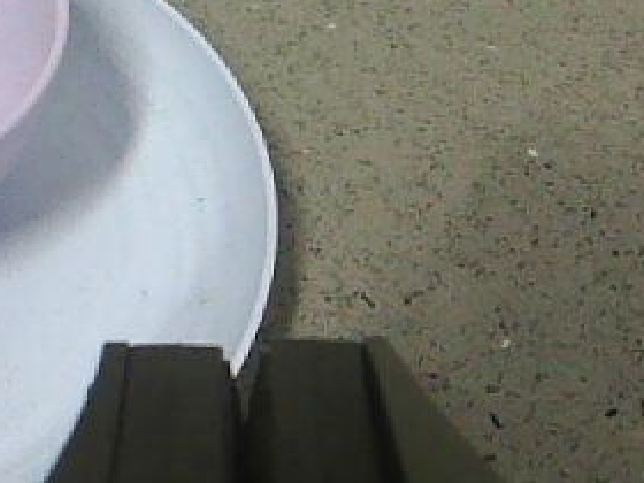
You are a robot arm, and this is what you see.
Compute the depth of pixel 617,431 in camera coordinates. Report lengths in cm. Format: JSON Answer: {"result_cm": 31.8}
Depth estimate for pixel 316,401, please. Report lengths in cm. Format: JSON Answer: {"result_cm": 10.5}
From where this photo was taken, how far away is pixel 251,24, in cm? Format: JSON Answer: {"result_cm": 38.5}
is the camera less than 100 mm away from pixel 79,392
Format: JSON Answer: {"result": false}
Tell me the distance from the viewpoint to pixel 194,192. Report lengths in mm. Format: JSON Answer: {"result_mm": 317}
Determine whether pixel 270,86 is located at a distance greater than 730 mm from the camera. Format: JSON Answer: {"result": false}
